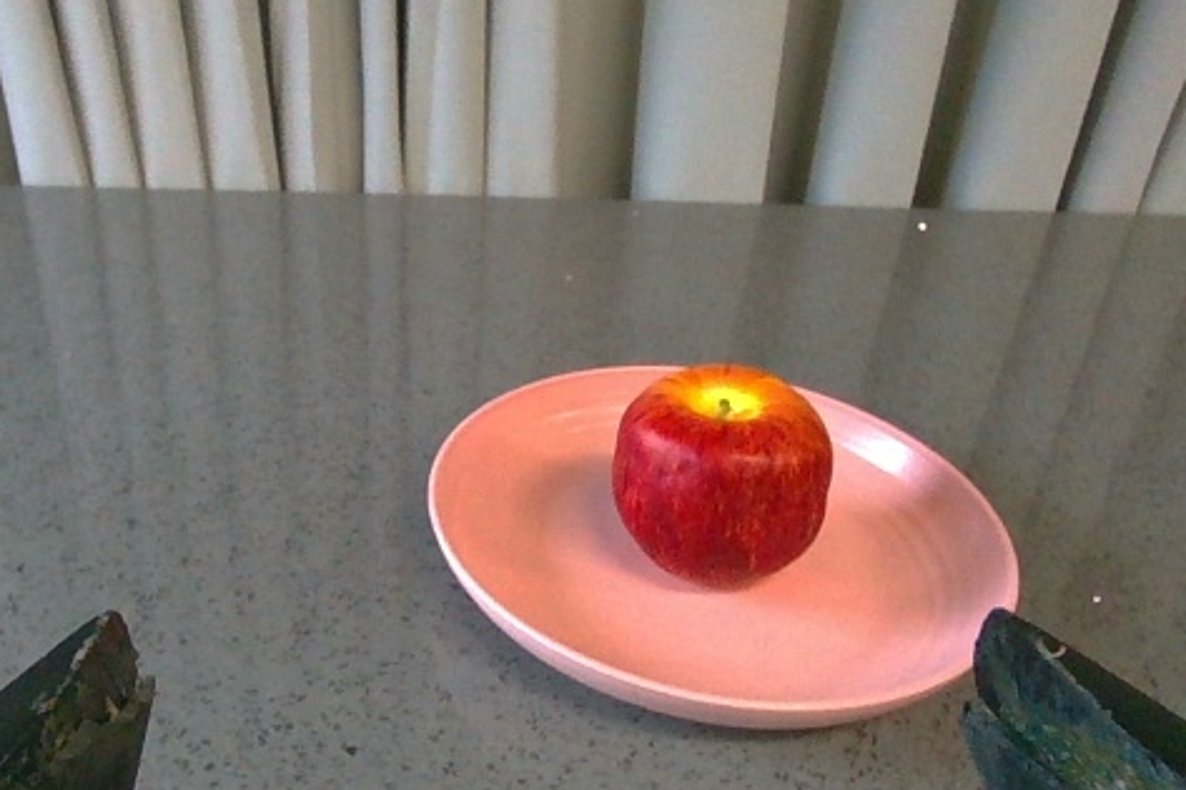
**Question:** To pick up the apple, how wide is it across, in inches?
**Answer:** 2.7 inches

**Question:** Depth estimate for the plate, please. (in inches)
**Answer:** 12.6 inches

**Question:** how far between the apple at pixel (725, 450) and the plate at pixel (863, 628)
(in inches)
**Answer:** 3.1 inches

